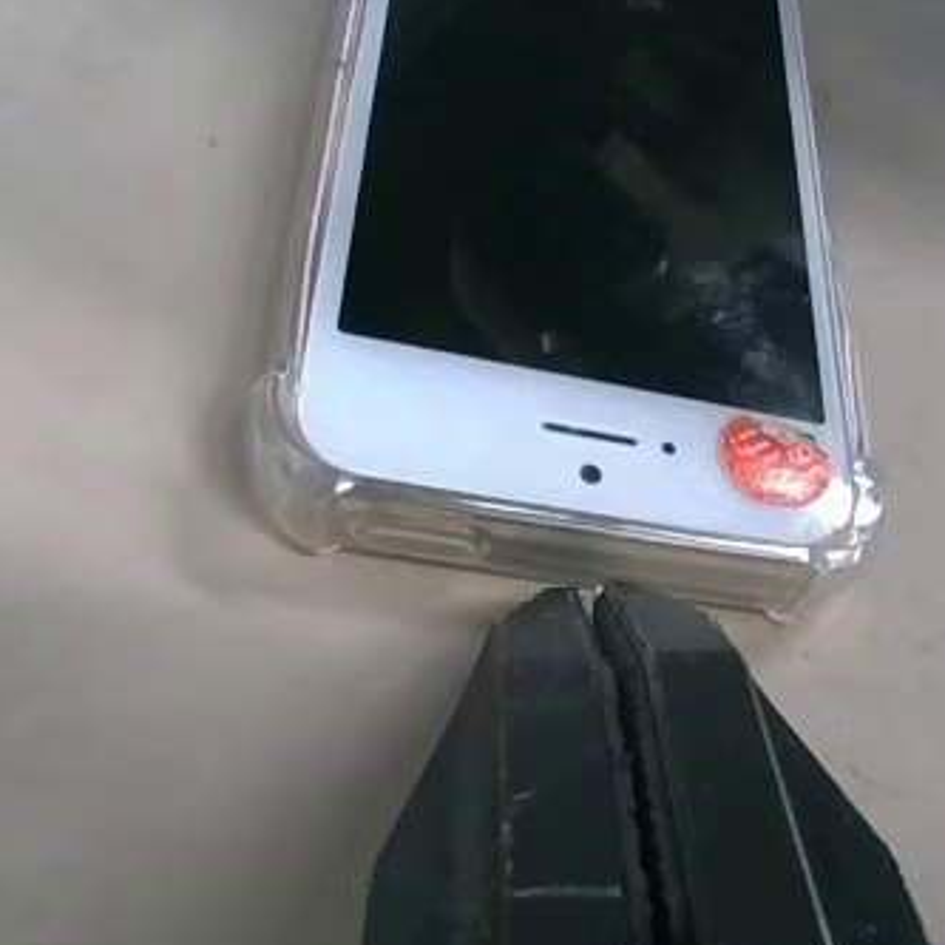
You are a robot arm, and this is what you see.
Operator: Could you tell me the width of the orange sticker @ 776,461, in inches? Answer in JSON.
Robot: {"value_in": 0.4}
